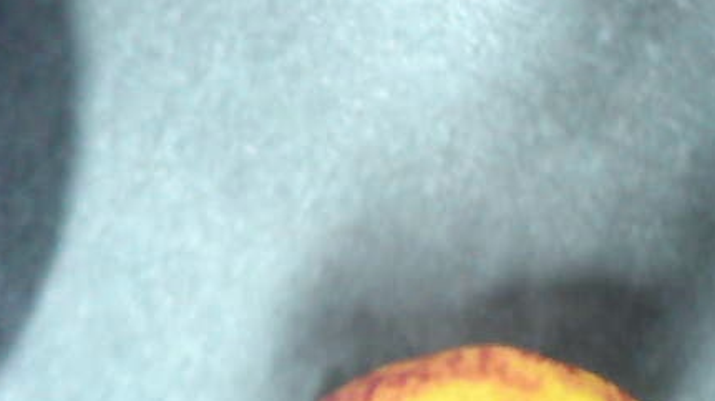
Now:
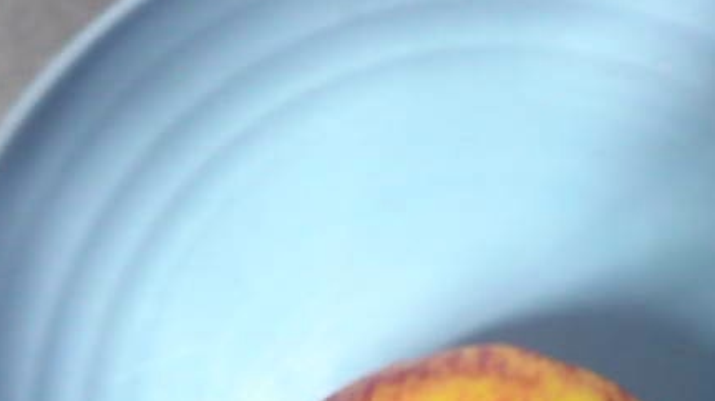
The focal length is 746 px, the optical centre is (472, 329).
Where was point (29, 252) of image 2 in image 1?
out of view
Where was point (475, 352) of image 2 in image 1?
moved
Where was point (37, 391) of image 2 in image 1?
out of view
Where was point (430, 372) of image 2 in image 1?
moved
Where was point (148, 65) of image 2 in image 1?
out of view
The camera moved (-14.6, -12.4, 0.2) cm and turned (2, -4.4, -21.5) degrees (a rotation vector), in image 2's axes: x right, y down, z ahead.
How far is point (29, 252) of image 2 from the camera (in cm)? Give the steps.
Same point in image 1: out of view, so can't triangulate
Depth ≈ 12.8 cm
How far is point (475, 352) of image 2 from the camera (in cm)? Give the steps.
Same point in image 1: it moved, so can't triangulate
Depth ≈ 9.1 cm
